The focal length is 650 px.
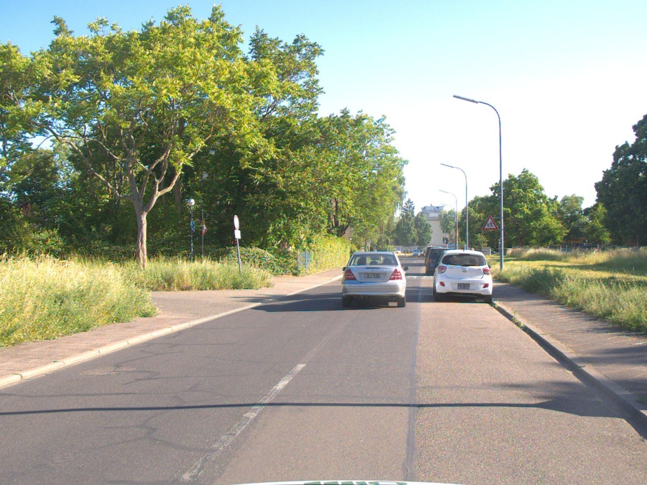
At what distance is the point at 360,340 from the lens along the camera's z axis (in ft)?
36.2

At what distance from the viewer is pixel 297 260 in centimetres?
3782

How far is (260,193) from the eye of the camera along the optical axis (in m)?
35.1

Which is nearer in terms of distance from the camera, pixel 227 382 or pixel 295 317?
pixel 227 382

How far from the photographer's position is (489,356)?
31.0 feet

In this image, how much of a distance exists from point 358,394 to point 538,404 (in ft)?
5.96

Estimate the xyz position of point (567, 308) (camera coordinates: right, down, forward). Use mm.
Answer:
(6027, 1543, 16139)

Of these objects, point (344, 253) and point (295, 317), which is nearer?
point (295, 317)

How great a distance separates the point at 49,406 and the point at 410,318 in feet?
29.9

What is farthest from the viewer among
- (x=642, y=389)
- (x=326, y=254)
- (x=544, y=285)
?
(x=326, y=254)

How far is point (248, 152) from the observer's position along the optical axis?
30352mm

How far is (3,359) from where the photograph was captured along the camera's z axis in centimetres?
971

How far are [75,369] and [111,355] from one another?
130cm

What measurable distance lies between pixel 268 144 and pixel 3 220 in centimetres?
1665

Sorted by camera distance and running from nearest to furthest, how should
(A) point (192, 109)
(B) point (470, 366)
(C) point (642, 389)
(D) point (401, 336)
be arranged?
(C) point (642, 389) → (B) point (470, 366) → (D) point (401, 336) → (A) point (192, 109)

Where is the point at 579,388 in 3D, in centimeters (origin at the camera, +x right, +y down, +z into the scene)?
(289, 157, 738)

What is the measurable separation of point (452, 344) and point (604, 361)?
247 centimetres

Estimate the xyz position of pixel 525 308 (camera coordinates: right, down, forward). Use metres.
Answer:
(5.20, 1.61, 16.83)

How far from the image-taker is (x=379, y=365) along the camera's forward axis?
28.8 feet

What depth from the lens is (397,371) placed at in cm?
831

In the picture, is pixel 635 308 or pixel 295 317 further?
pixel 295 317

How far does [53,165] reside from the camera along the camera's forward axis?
70642 millimetres

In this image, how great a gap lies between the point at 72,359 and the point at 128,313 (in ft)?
16.0
